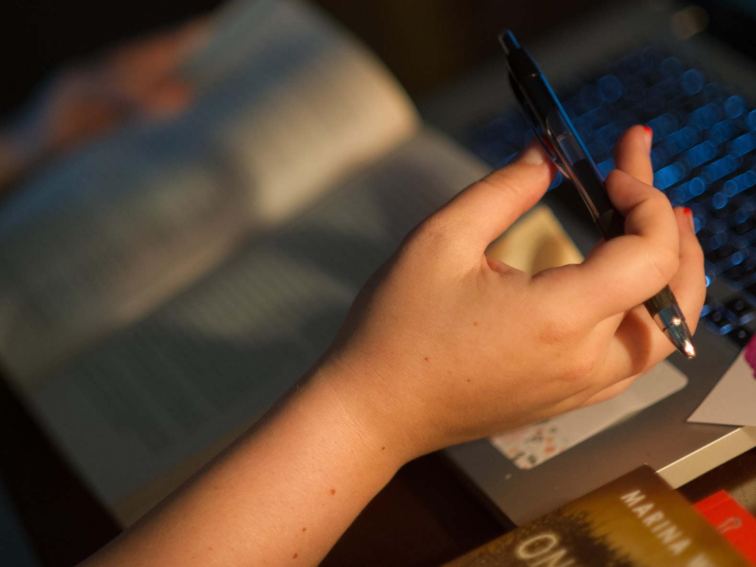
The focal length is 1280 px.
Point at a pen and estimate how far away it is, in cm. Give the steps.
Pixel: (582, 171)
Edges: (499, 35), (691, 355)
Span in the image = √((691 − 499)² + (355 − 35)²) = 373 px
Actual span ≈ 13.0 cm
Distance from the camera = focal length × actual span / span in the image = 1280 × 13.0 / 373 = 44.6 cm
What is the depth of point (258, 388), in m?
0.529
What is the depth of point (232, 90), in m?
0.678
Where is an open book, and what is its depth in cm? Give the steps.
Pixel: (204, 247)
Edges: (39, 416), (381, 67)
Span in the image = √((381 − 39)² + (416 − 67)²) = 489 px
Actual span ≈ 23.4 cm
Distance from the camera = focal length × actual span / span in the image = 1280 × 23.4 / 489 = 61.3 cm
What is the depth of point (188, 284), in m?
0.612
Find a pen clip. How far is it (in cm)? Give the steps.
Pixel: (538, 127)
Edges: (506, 73), (568, 179)
Span in the image = √((568 − 506)² + (179 − 73)²) = 123 px
Actual span ≈ 4.4 cm
Distance from the camera = focal length × actual span / span in the image = 1280 × 4.4 / 123 = 45.8 cm
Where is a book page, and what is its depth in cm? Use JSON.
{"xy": [178, 182], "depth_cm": 63.3}
